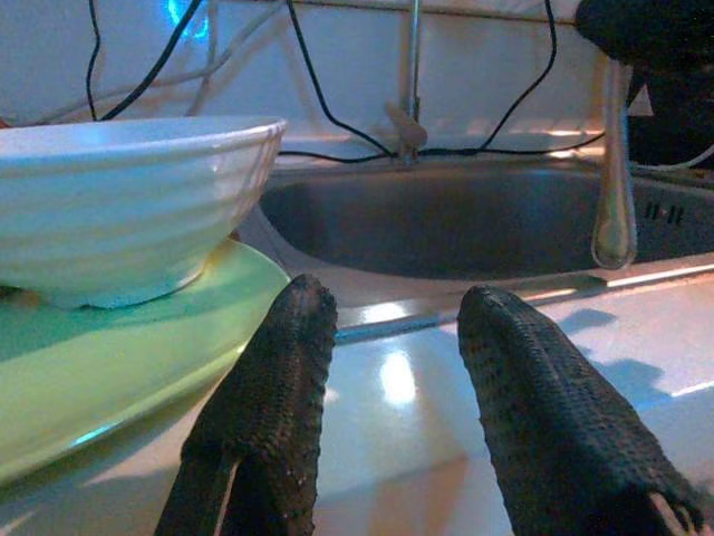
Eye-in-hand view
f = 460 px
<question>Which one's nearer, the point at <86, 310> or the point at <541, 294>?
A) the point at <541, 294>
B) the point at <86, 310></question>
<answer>B</answer>
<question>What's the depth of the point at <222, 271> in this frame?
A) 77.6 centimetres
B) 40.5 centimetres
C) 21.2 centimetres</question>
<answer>C</answer>
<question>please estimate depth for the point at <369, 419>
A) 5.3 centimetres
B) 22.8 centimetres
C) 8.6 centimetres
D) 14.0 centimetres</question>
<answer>D</answer>
